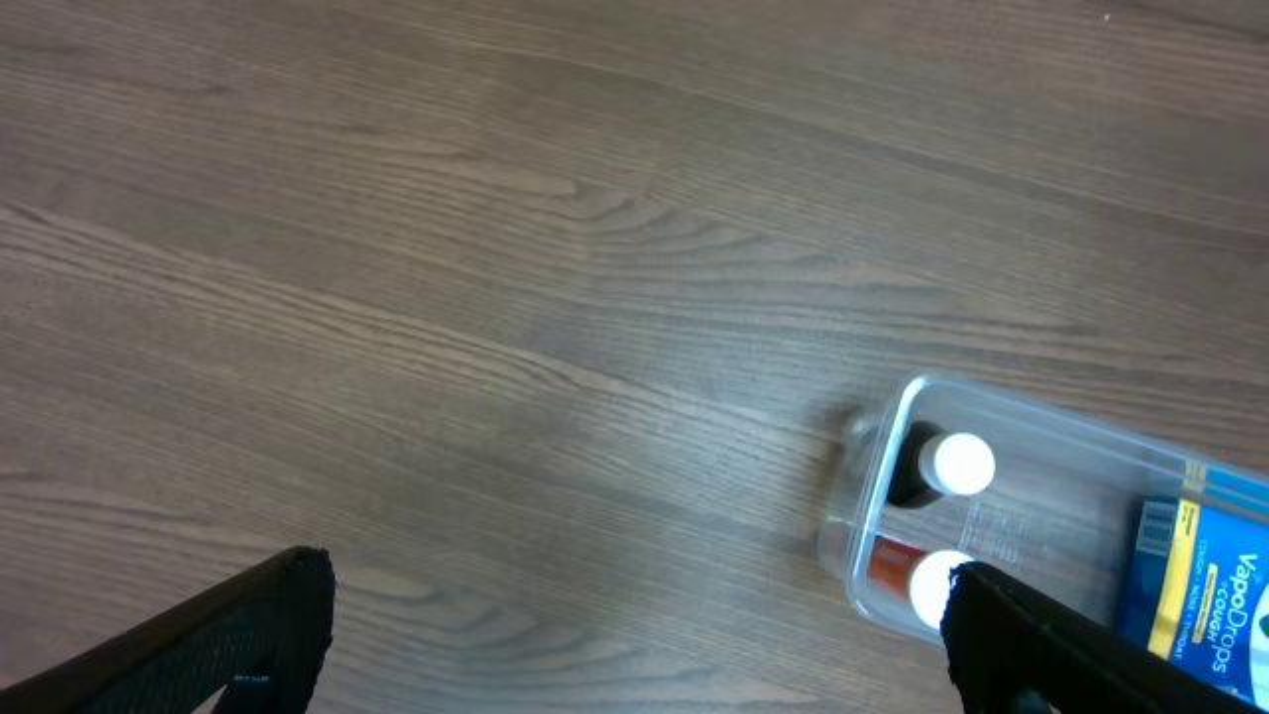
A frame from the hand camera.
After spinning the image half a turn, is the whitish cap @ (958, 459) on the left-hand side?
Yes

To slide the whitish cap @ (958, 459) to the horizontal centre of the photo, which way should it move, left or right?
Left

